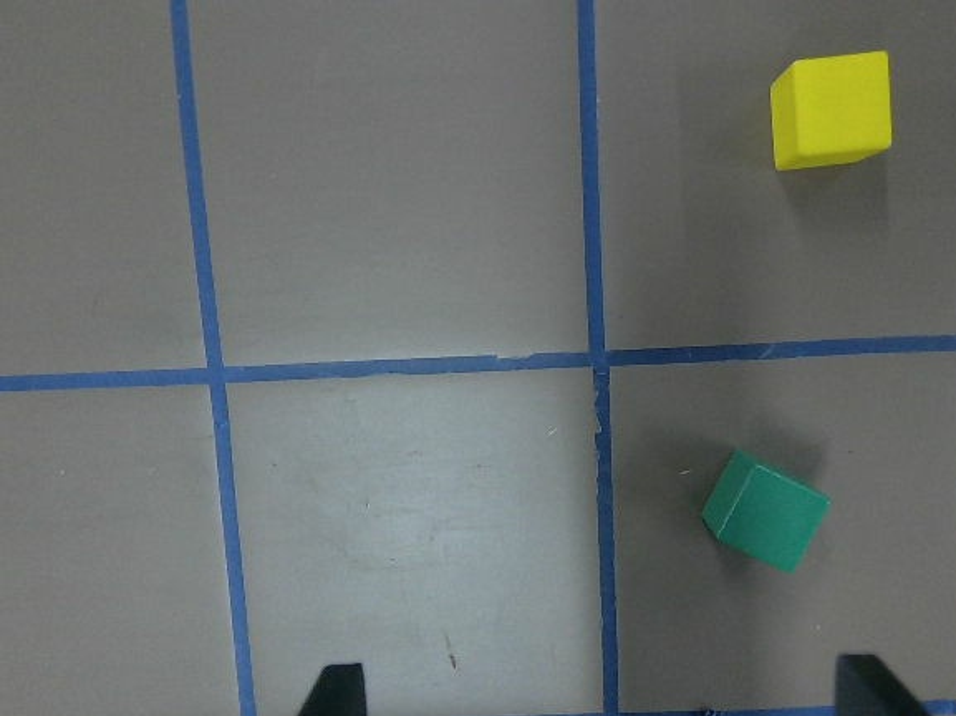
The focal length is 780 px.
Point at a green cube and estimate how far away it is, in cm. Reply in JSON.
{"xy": [767, 514], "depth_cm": 43.7}
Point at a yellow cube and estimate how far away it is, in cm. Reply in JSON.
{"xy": [830, 103], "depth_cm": 40.7}
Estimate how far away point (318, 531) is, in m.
0.50
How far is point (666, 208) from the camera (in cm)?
46.4
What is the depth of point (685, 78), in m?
0.45
